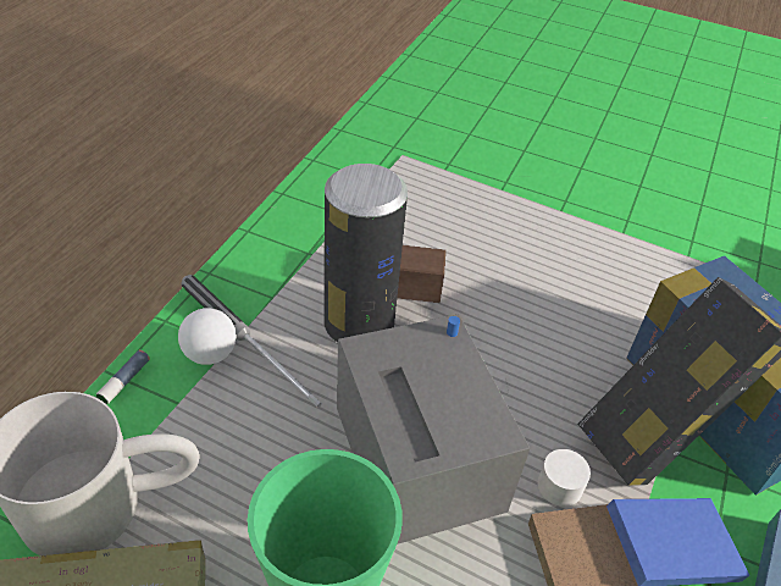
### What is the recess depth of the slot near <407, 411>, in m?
0.006

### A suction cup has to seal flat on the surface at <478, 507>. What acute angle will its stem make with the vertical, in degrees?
90

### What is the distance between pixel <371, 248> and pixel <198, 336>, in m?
0.135

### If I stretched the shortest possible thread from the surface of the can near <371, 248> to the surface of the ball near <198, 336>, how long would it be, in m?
0.065

